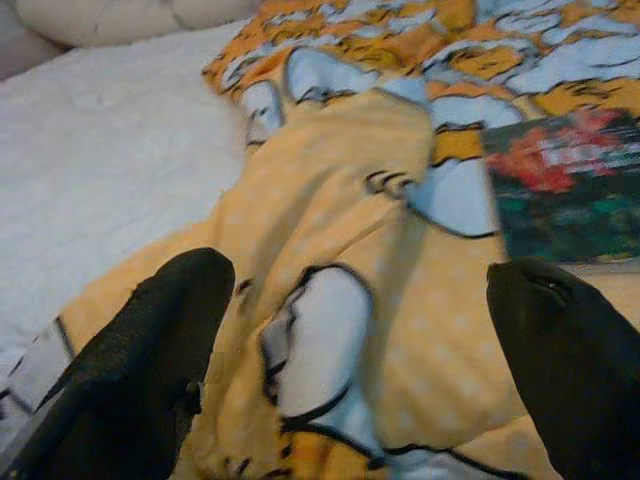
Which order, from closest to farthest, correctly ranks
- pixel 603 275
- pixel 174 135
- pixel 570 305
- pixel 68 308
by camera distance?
pixel 570 305 → pixel 603 275 → pixel 68 308 → pixel 174 135

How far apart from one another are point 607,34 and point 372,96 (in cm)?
41.3

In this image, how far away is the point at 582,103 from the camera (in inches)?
17.84

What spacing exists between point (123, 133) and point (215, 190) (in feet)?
1.036

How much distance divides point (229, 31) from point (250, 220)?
3.211 feet

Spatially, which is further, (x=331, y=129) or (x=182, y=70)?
(x=182, y=70)

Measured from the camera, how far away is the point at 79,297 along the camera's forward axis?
37.2 cm

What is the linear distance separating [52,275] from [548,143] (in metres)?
0.517

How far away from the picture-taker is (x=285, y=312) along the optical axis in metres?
0.292

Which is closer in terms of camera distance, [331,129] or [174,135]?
[331,129]

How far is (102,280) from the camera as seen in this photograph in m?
0.381

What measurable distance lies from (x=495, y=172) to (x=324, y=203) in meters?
0.175

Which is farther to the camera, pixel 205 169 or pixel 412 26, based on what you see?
pixel 412 26

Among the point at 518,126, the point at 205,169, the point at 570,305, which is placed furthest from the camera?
the point at 205,169

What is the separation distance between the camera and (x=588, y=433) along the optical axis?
0.066 metres

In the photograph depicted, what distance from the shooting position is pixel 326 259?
0.988ft

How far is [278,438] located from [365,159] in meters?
0.234

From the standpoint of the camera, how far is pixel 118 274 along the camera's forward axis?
0.380 m

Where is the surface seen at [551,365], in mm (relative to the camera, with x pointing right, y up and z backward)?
(43, -23, -76)

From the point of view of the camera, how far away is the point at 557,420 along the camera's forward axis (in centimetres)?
7.4

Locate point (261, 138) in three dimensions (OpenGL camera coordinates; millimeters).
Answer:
(-69, 121, -472)

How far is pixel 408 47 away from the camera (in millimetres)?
676

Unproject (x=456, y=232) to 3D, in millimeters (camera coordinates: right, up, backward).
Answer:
(113, 9, -343)
